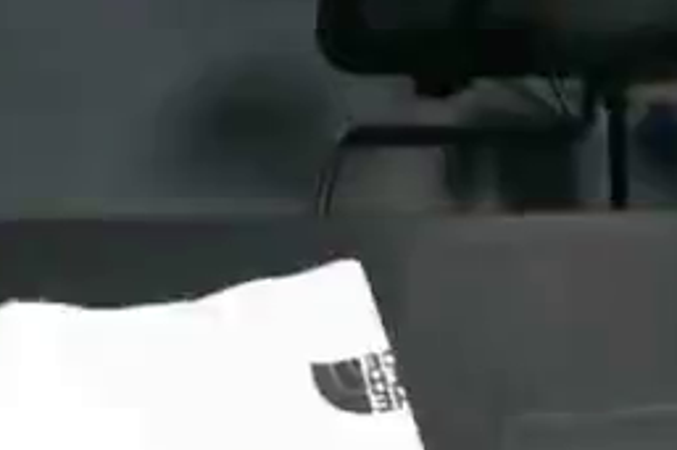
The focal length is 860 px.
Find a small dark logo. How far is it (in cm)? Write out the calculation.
Position in the image: (359, 385)
Edges: (321, 393), (399, 379)
Size in the image = sqrt((399 - 321)^2 + (393 - 379)^2) = 79 px
Physical size ≈ 2.4 cm
Depth = focal length * physical size / size in the image = 860 * 2.4 / 79 = 26.1 cm
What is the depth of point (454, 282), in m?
0.30
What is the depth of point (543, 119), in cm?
202.9
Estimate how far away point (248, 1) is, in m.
2.72
